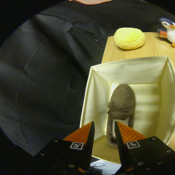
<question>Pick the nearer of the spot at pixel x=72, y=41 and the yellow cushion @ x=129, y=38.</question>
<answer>yellow cushion @ x=129, y=38</answer>
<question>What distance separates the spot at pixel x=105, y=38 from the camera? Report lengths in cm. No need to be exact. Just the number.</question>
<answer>69</answer>
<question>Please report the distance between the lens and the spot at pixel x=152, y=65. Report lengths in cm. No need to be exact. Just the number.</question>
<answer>13</answer>
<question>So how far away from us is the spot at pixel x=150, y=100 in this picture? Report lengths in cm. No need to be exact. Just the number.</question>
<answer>21</answer>
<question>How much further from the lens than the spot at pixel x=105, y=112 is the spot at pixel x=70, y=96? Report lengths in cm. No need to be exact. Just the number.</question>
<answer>31</answer>
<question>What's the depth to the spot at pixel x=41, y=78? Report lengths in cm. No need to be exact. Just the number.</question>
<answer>46</answer>
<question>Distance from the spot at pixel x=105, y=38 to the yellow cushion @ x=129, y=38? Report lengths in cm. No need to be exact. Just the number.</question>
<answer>56</answer>
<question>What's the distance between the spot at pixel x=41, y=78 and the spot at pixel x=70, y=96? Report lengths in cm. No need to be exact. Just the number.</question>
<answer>26</answer>
